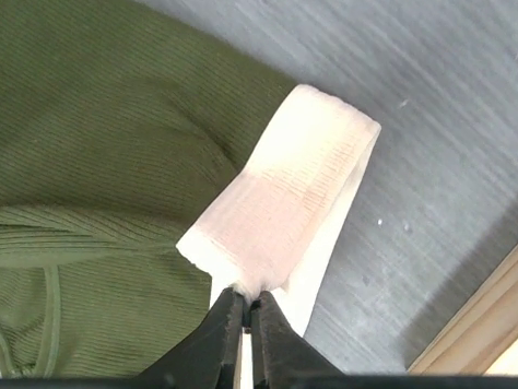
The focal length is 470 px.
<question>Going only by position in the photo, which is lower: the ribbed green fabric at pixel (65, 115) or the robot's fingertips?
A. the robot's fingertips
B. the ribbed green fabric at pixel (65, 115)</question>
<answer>A.</answer>
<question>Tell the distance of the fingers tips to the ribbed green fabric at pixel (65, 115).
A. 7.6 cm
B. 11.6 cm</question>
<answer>B.</answer>
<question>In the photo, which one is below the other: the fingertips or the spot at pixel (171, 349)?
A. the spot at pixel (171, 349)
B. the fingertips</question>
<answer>A.</answer>
